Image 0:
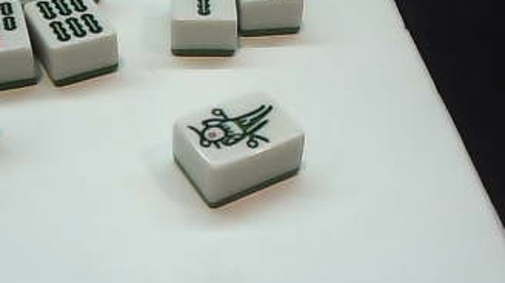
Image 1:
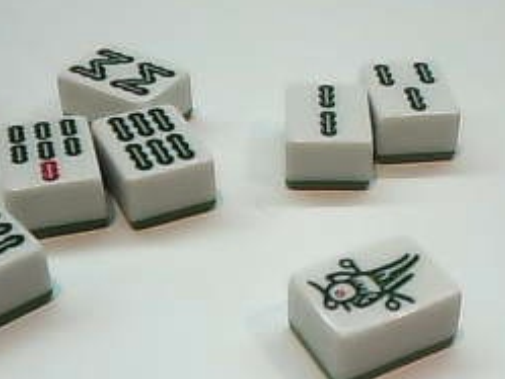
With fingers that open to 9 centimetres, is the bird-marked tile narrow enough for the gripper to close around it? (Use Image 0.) Yes.
